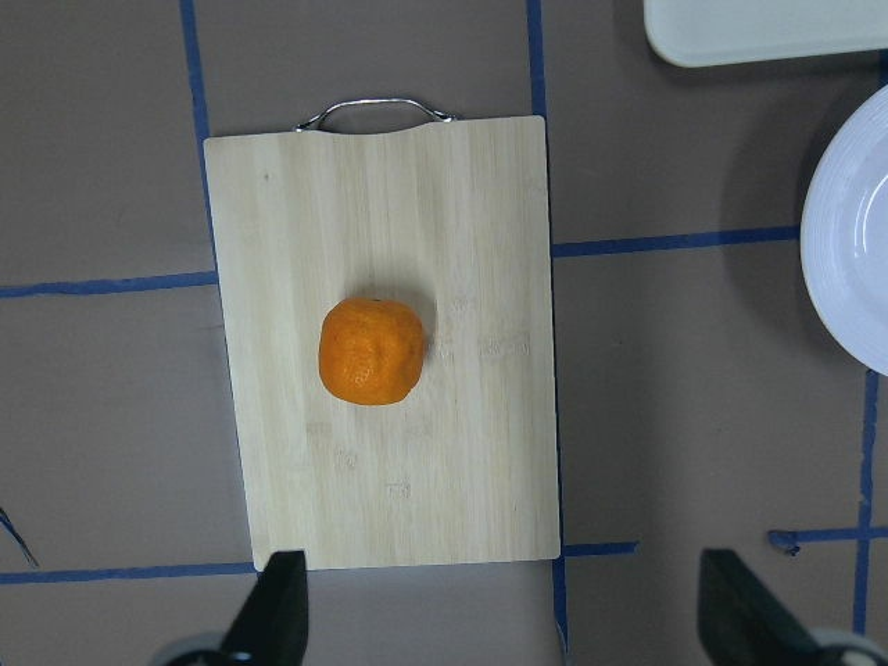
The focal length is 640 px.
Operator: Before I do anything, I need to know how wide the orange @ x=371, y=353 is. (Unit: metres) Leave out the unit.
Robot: 0.071
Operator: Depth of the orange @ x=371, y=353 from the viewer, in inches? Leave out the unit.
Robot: 16.1
